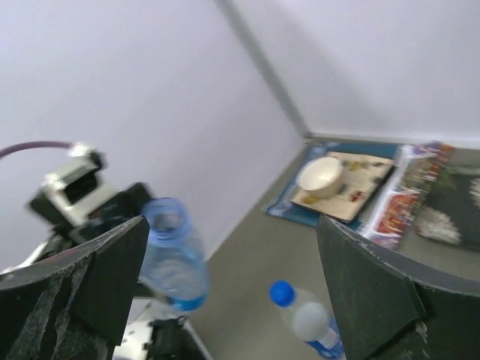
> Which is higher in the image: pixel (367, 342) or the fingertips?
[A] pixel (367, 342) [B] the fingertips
[B] the fingertips
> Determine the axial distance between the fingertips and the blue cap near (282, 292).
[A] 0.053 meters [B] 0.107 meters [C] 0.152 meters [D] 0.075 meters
[A] 0.053 meters
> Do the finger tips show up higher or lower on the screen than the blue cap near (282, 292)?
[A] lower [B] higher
[B] higher
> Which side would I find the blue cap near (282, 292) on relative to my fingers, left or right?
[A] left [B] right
[B] right
